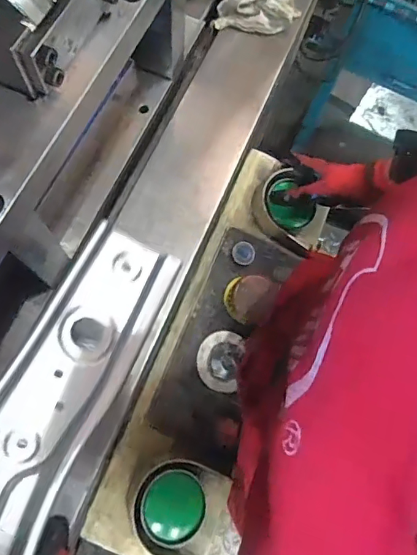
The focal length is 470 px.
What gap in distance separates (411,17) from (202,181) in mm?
610

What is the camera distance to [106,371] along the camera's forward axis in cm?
37.4

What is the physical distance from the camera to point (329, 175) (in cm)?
55.9

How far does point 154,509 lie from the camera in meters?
0.57

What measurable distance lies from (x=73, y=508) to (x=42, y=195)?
32.3 cm

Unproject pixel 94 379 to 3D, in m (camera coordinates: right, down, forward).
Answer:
(-0.086, 0.073, 0.370)

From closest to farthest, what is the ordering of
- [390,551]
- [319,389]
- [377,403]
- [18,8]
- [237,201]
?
[390,551]
[377,403]
[319,389]
[18,8]
[237,201]

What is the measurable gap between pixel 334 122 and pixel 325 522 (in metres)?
1.53

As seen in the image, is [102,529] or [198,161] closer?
[102,529]

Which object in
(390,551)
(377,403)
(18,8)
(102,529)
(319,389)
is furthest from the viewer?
(102,529)

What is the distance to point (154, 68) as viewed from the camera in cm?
60.4

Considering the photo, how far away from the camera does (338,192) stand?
1.787 ft

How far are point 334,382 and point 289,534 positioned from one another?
0.213 ft

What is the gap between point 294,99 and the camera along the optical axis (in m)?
1.50

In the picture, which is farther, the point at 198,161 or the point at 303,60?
the point at 303,60

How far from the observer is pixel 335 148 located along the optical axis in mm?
1577

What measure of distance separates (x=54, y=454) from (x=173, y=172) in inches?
14.87

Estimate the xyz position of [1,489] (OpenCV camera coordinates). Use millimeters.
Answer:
(-137, 135, 335)

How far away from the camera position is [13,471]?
0.34 meters

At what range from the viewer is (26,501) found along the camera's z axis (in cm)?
33.6

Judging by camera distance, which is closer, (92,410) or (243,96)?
(92,410)

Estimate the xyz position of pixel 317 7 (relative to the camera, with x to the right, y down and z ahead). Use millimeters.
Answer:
(197, -484, 787)

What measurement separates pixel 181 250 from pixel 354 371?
392 millimetres
